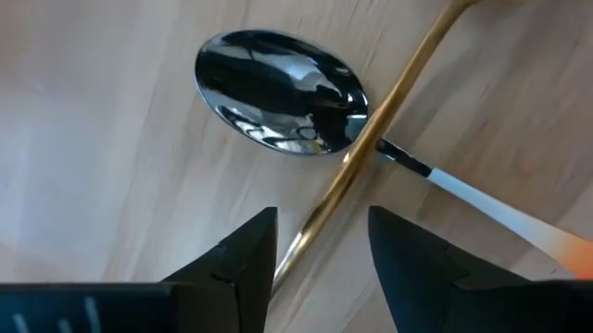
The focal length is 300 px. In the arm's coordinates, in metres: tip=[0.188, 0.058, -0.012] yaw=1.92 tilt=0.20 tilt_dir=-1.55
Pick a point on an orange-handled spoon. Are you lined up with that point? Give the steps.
Orange-handled spoon: at (277, 92)
Spot straight below the gripper: (326, 220)
Error right in the image ≈ -0.013 m
Error up in the image ≈ 0.045 m
Image right, in the arm's axes = (cos(yaw), sin(yaw)) = (cos(1.92), sin(1.92)) = (-0.342, 0.940)
Image up, in the arm's axes = (-sin(yaw), cos(yaw)) = (-0.940, -0.342)
Move = error right * image right + error up * image up = -0.013 * (-0.342, 0.940) + 0.045 * (-0.940, -0.342) = (-0.038, -0.028) m
Goal = tip + move = (0.188, 0.058) + (-0.038, -0.028) = (0.150, 0.030) m
Length of the move = sqrt((-0.038)^2 + (-0.028)^2) = 0.047 m
Lined up (within 0.02 m)? 0.047 >= 0.02, so no
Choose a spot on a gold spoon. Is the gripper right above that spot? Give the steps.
Gold spoon: at (357, 166)
Spot straight below the gripper: (326, 220)
Error right in the image ≈ 0.011 m
Error up in the image ≈ 0.021 m
Image right, in the arm's axes = (cos(yaw), sin(yaw)) = (cos(1.92), sin(1.92)) = (-0.342, 0.940)
Image up, in the arm's axes = (-sin(yaw), cos(yaw)) = (-0.940, -0.342)
Move = error right * image right + error up * image up = 0.011 * (-0.342, 0.940) + 0.021 * (-0.940, -0.342) = (-0.024, 0.003) m
Goal = tip + move = (0.188, 0.058) + (-0.024, 0.003) = (0.164, 0.061) m
Length of the move = sqrt((-0.024)^2 + 0.003^2) = 0.024 m
Lined up (within 0.02 m)? 0.024 >= 0.02, so no
